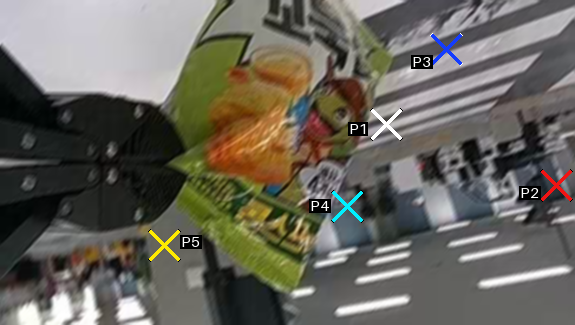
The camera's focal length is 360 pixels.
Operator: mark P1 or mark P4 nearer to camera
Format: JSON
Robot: {"value": "mark P1"}
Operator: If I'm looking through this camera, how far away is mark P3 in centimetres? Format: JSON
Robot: {"value_cm": 273}
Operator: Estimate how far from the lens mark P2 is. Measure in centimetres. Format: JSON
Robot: {"value_cm": 1230}
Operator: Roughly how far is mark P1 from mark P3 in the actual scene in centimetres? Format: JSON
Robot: {"value_cm": 218}
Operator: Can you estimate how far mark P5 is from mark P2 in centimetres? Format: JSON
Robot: {"value_cm": 1430}
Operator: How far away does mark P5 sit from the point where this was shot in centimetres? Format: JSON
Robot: {"value_cm": 242}
